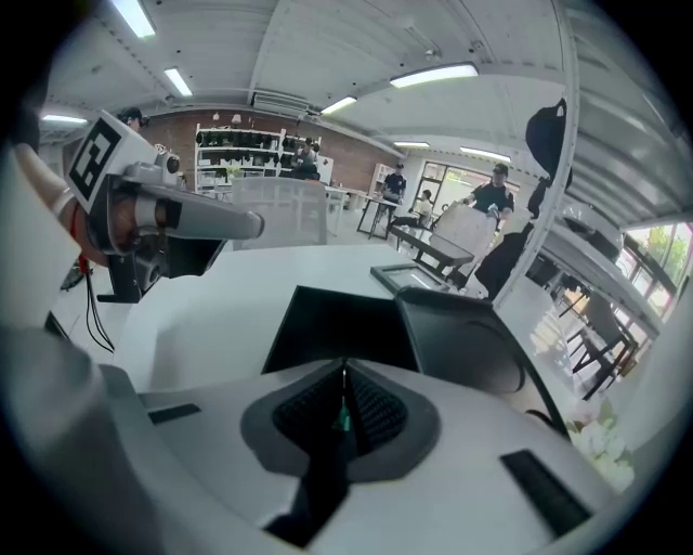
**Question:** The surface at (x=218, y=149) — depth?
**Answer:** The surface at (x=218, y=149) sits about 244 cm away.

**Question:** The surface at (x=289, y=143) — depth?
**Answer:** The surface at (x=289, y=143) sits about 321 cm away.

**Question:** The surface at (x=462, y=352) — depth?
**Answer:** The surface at (x=462, y=352) sits about 11 cm away.

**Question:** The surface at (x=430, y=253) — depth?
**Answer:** The surface at (x=430, y=253) sits about 113 cm away.

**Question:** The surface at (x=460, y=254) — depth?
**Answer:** The surface at (x=460, y=254) sits about 120 cm away.

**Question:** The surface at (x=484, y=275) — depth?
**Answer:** The surface at (x=484, y=275) sits about 41 cm away.

